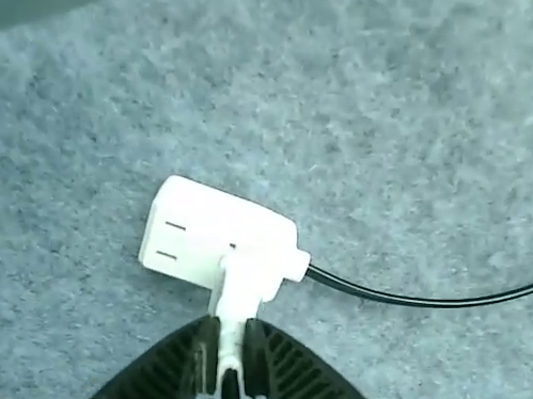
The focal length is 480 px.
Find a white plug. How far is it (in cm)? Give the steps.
Location: (198, 222)
Opposite edges: (148, 217), (305, 270)
Size in the image = √((305 - 148)² + (270 - 217)²) = 166 px
Physical size ≈ 5.6 cm
Distance = focal length · physical size / size in the image = 480 · 5.6 / 166 = 16.2 cm
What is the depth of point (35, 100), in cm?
15.6
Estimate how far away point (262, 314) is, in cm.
19.3
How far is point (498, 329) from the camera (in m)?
0.195
